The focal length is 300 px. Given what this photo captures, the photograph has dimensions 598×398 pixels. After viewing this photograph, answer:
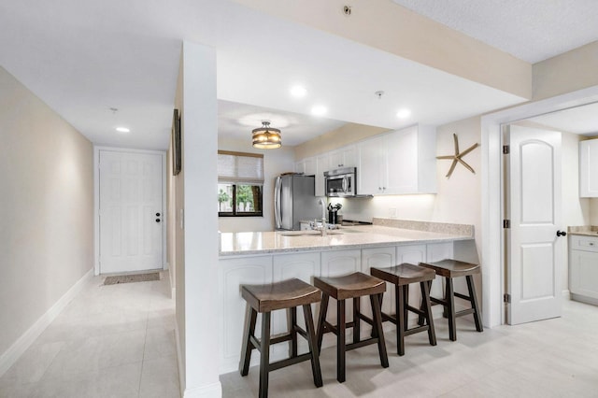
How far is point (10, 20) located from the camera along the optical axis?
155 cm

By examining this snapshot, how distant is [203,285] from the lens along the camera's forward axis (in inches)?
69.6

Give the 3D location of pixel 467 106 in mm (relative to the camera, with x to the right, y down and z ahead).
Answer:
(1542, -850, 2766)

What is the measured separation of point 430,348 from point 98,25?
3176 millimetres

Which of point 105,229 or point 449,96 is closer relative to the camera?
point 449,96

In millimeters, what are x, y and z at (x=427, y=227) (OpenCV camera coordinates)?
(1488, 330, 3502)

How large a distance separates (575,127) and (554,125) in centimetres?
31

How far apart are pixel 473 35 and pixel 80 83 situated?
300 cm

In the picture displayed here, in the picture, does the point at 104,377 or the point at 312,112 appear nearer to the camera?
the point at 104,377

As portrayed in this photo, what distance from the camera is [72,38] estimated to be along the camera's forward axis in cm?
171

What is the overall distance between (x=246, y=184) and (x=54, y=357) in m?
3.70

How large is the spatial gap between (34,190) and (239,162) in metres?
3.17

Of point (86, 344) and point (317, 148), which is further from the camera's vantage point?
point (317, 148)

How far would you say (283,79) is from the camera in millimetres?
2166

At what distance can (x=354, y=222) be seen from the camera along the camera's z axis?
193 inches

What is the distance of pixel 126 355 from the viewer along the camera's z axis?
242 cm

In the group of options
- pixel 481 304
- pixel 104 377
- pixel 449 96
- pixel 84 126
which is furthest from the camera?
pixel 84 126

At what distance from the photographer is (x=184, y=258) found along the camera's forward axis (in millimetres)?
1743

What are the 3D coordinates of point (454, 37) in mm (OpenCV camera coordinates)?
(1078, -1117, 2096)

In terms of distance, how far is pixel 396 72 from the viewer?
205cm

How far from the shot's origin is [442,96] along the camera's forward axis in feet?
8.28

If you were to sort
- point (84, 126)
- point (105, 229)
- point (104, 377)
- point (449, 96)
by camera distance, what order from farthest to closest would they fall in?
point (105, 229)
point (84, 126)
point (449, 96)
point (104, 377)

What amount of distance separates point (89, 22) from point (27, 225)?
1945mm
